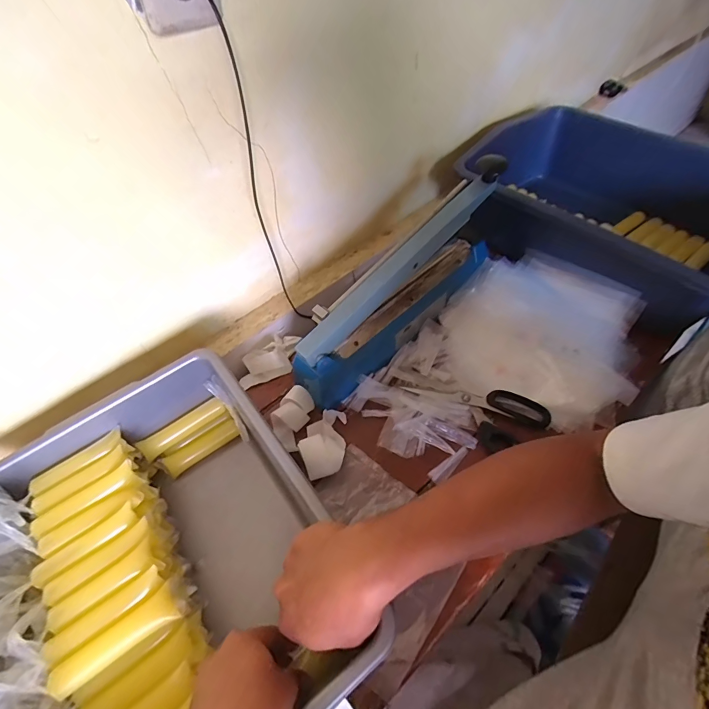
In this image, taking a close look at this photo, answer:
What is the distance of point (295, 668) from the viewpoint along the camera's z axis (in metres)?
0.342

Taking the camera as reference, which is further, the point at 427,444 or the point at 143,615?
the point at 427,444

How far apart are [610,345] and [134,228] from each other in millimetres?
710

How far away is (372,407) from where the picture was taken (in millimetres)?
549

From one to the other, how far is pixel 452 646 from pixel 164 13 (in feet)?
2.691

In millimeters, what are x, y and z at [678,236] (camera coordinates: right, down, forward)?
(626, -228, 725)

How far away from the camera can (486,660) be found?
1.652 feet

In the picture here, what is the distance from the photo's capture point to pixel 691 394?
21.05 inches

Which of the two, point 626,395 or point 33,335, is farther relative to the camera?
point 626,395

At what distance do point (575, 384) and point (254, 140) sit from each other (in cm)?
55.2

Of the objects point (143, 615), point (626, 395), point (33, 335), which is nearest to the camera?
point (143, 615)

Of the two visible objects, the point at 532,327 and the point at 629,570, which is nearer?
the point at 629,570

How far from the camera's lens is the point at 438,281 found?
0.608 metres

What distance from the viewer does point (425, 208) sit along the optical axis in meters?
0.770

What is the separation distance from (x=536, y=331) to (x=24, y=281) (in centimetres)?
71.1

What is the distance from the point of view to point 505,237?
2.309 feet

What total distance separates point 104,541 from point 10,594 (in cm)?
8.2

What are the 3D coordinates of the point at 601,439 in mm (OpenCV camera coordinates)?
(225, 77, 342)

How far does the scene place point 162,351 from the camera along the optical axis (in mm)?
547

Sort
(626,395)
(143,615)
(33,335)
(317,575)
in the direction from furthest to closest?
1. (626,395)
2. (33,335)
3. (143,615)
4. (317,575)

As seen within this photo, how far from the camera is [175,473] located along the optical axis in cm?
50.6

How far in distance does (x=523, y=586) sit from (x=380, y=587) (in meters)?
0.507

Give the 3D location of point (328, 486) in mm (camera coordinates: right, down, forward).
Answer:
(-35, 178, 504)
